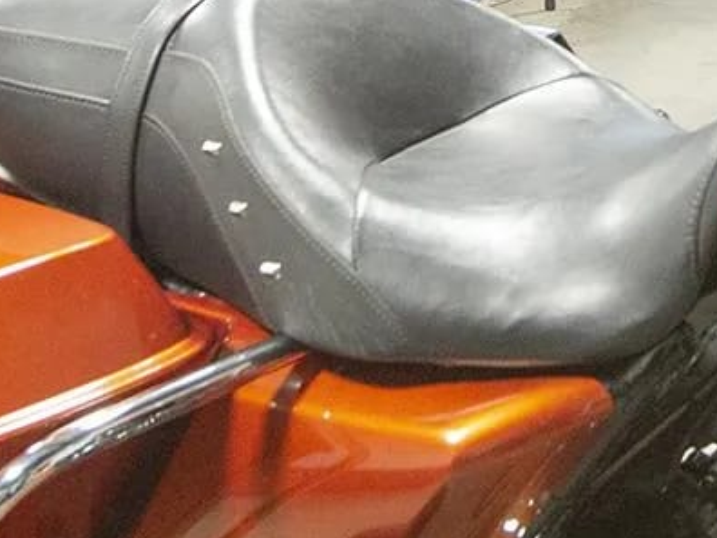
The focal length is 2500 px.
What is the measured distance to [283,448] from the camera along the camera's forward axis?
5.47 ft

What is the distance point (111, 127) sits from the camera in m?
1.75

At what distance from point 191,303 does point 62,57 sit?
190 millimetres

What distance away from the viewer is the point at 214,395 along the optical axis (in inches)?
64.9

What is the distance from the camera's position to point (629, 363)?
1.58m

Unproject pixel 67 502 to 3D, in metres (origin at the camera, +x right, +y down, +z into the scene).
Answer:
(-0.19, 0.16, 1.74)

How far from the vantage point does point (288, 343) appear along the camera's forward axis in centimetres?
168

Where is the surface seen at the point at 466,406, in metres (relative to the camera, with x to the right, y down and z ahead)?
(0.07, 0.09, 1.60)

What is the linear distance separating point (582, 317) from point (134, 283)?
34 centimetres

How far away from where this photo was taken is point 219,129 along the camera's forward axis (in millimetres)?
1690

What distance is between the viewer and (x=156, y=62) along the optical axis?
1734 millimetres

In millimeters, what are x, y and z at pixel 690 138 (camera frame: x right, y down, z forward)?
(215, -85, 1615)

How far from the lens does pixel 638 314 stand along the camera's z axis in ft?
4.95

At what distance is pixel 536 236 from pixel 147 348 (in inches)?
11.3

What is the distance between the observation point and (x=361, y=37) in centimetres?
181
